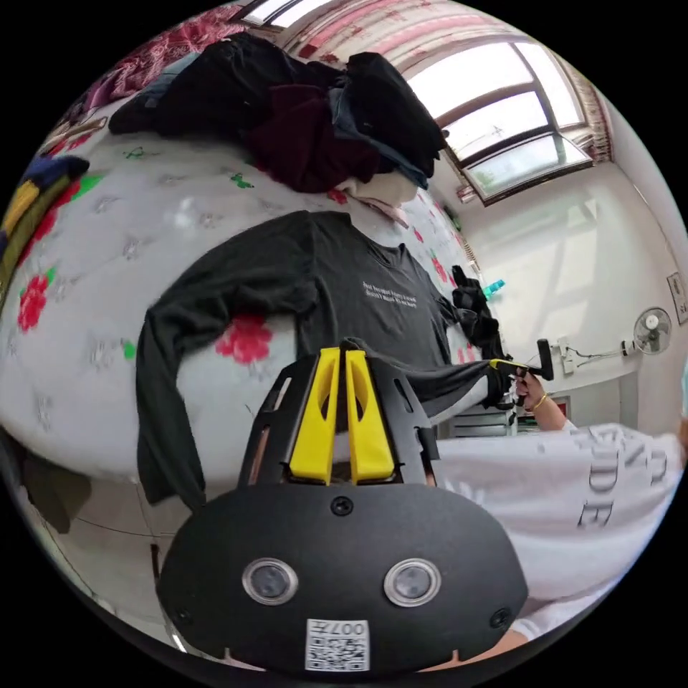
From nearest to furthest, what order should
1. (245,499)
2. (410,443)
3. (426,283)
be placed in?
(245,499) → (410,443) → (426,283)

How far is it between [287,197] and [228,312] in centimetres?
29.4

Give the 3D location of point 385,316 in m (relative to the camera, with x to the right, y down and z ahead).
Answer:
(0.085, -0.071, 0.415)

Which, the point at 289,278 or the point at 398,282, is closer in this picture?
the point at 289,278

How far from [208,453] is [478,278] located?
2251mm

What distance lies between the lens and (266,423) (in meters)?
0.074

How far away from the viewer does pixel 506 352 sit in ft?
4.916

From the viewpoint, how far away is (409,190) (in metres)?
0.492

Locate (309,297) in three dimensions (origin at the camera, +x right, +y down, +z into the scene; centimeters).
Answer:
(-5.4, -7.8, 29.2)

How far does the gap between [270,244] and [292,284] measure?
7.9cm

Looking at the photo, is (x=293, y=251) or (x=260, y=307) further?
(x=293, y=251)

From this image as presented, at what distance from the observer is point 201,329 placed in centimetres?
18.7

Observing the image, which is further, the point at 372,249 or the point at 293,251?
the point at 372,249

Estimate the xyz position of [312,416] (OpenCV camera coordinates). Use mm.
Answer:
(-14, 27, 79)

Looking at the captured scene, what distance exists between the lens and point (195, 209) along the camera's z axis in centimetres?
20.9

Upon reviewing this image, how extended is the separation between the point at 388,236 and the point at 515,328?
5.736ft

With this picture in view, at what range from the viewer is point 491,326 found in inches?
35.31

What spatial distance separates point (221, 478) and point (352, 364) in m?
0.208

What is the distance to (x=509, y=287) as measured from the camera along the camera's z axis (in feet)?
5.002

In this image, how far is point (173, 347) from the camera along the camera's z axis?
6.31 inches

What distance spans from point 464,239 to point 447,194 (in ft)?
1.759

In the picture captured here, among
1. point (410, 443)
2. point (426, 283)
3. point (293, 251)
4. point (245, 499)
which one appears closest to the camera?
point (245, 499)

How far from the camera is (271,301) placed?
24.6 centimetres
